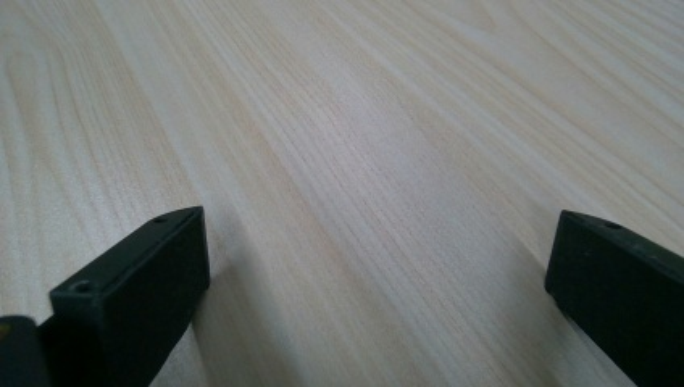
depth from camera for the spot at pixel (65, 108) -> 12.6 centimeters.
What distance is there between the spot at pixel (570, 355) and the spot at pixel (428, 107)? -> 8.5 centimeters.
I'd like the distance from the camera to the spot at pixel (133, 195). -> 11.0 centimeters.
quick check: the spot at pixel (570, 355) or the spot at pixel (436, 187) closer to cam? -> The spot at pixel (570, 355).
Is the spot at pixel (428, 107) less than 20 centimeters out from the lens? -> Yes.
